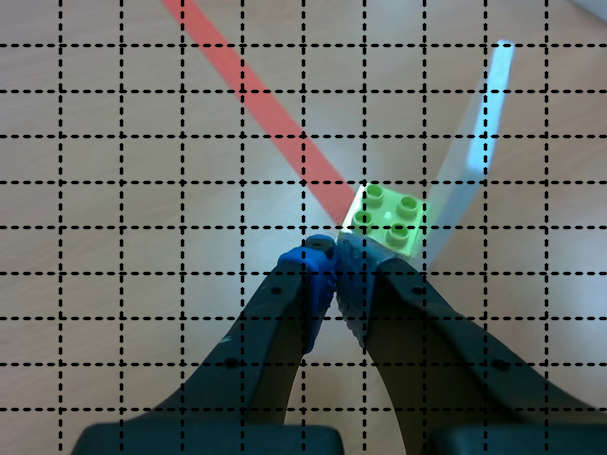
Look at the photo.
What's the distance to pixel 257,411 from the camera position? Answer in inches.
2.4 inches
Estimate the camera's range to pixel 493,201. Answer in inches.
7.5 inches
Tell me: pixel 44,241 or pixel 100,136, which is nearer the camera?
pixel 44,241
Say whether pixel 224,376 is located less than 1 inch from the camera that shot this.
nope
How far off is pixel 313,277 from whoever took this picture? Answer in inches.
4.1 inches
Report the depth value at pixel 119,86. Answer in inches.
8.1 inches
